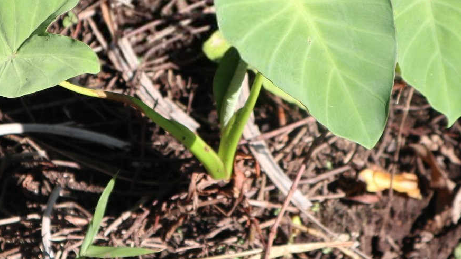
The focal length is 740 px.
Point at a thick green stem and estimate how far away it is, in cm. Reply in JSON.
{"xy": [165, 125], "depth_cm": 70.0}
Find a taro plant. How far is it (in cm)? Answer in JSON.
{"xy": [263, 21], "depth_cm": 61.0}
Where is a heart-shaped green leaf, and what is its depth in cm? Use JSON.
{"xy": [308, 14], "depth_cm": 63.5}
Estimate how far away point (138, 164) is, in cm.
80.4
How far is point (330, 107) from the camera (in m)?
0.598
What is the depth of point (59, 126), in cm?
79.9
